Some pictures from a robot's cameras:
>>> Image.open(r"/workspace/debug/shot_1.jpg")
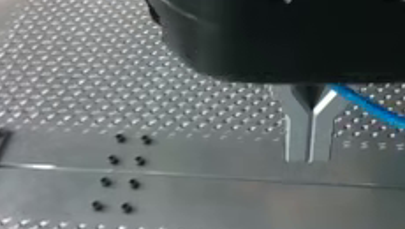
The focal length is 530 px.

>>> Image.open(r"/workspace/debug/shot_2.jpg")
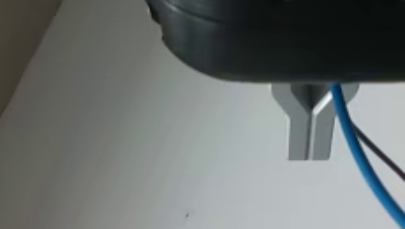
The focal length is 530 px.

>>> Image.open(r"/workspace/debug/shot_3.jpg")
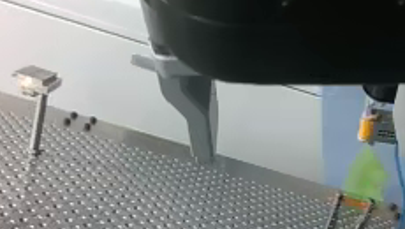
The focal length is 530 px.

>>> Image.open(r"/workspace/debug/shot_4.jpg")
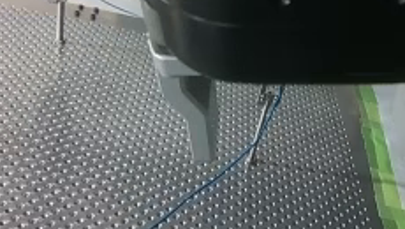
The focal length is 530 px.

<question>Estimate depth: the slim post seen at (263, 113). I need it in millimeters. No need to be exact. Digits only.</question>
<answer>751</answer>
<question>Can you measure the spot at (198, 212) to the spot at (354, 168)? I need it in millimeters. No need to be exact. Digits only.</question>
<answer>286</answer>
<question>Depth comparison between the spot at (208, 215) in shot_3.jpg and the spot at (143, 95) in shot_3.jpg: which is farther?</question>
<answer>spot at (143, 95) in shot_3.jpg</answer>
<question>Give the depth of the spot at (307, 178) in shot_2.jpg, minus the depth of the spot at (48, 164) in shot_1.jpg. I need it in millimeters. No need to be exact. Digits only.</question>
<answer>601</answer>
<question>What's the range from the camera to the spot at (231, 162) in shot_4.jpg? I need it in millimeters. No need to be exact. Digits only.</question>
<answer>791</answer>
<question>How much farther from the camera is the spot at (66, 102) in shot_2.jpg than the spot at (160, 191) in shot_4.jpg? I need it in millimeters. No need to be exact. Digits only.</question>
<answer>1317</answer>
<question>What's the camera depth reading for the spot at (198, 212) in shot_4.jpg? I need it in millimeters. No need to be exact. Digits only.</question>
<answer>698</answer>
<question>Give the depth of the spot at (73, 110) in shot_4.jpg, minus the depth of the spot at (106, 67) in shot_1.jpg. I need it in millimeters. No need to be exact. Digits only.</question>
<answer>119</answer>
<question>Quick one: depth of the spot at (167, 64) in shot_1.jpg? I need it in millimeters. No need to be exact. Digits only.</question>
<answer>701</answer>
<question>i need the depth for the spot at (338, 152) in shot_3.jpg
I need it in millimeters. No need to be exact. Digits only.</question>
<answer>1051</answer>
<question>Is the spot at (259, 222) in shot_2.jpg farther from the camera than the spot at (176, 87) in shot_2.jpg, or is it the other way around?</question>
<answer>spot at (176, 87) in shot_2.jpg</answer>
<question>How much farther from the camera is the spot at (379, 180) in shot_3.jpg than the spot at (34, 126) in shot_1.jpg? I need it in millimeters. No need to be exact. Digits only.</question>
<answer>217</answer>
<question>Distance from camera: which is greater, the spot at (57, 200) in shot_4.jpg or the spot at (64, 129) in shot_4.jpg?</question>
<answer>spot at (64, 129) in shot_4.jpg</answer>
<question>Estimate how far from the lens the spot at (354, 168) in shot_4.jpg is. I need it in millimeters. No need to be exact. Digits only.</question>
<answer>833</answer>
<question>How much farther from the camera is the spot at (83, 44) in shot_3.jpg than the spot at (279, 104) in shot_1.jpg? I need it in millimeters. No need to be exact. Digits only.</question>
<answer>667</answer>
